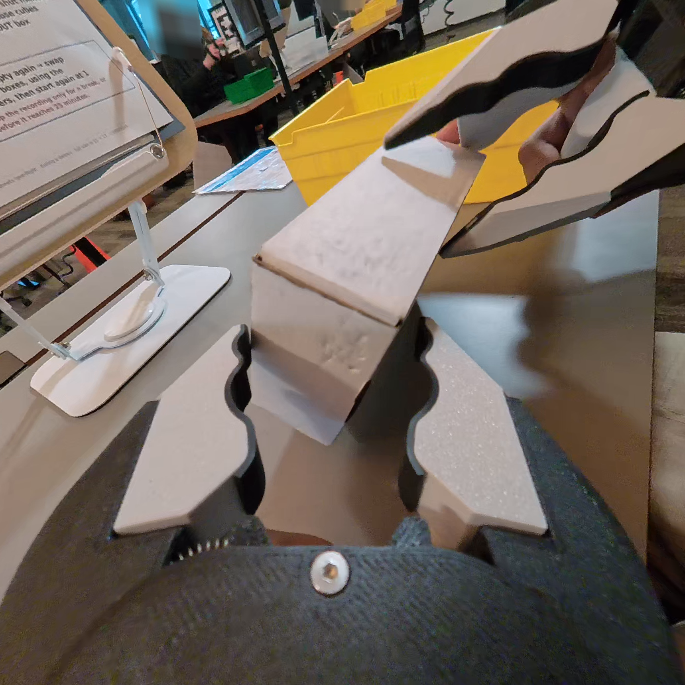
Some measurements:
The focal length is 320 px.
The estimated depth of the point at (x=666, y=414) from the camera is 239 mm.
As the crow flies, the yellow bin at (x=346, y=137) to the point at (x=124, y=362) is 323 mm.
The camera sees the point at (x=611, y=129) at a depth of 133 mm.
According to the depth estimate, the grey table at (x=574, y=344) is 197 mm from the camera.
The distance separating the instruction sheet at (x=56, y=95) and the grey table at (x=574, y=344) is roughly 414 mm.
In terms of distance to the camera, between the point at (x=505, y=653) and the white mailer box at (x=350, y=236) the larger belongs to the white mailer box at (x=350, y=236).
